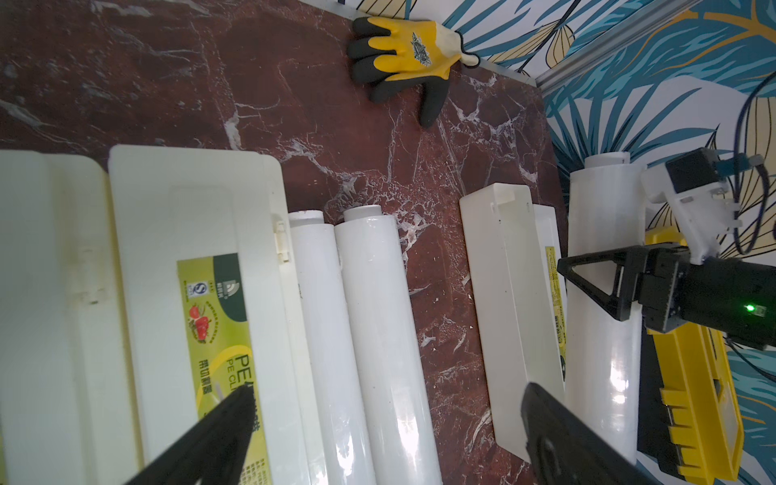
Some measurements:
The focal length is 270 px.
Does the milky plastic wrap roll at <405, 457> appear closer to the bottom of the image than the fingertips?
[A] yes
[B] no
[A]

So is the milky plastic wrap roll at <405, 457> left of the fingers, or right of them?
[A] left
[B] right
[B]

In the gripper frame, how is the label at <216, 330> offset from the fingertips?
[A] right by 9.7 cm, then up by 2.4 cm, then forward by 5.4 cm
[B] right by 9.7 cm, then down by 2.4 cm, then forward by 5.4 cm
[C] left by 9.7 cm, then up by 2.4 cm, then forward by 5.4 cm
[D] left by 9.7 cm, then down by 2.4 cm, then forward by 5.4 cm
[D]

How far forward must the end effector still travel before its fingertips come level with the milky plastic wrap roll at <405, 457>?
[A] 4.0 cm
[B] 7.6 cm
[B]

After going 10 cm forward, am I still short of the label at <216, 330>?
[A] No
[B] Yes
[A]

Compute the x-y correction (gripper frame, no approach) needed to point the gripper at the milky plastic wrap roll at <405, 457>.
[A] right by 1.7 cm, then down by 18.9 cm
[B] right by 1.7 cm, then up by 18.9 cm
[A]

